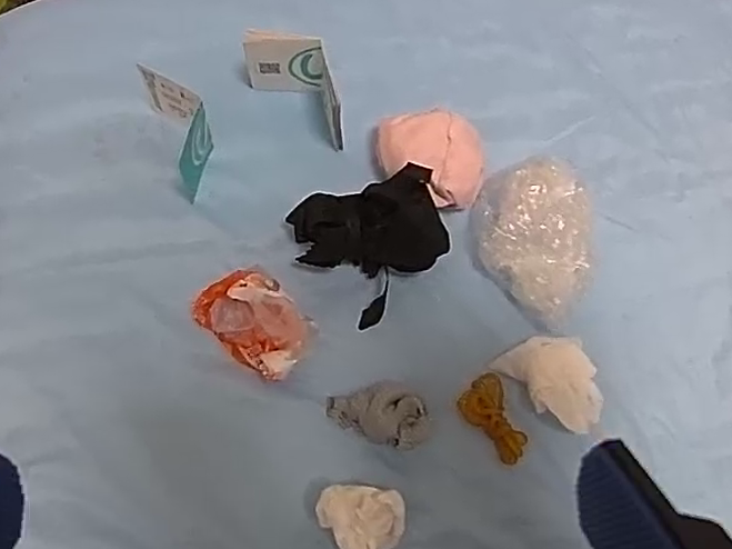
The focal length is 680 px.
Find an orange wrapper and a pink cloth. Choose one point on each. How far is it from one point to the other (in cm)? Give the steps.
Orange wrapper: at (250, 323), depth ≈ 51.9 cm
Pink cloth: at (428, 157), depth ≈ 53.4 cm
Gap across the image ≈ 19.2 cm
Depth gap = 53.4 - 51.9 = 1.5 cm
Total distance = sqrt(gap across the image^2 + depth gap^2) = sqrt(19.2^2 + 1.5^2) = 19.3 cm
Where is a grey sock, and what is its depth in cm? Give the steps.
Pixel: (381, 416)
Edges: (328, 399), (429, 424)
Apparent span = sqrt((429 - 328)^2 + (424 - 399)^2) = 104 px
Real span ≈ 8.2 cm
Depth = focal length * real span / apparent span = 680 * 8.2 / 104 = 53.6 cm
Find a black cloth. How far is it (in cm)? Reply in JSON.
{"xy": [372, 235], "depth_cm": 50.9}
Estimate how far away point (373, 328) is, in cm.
54.9
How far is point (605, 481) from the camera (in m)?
0.101
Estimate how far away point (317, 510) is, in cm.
47.1
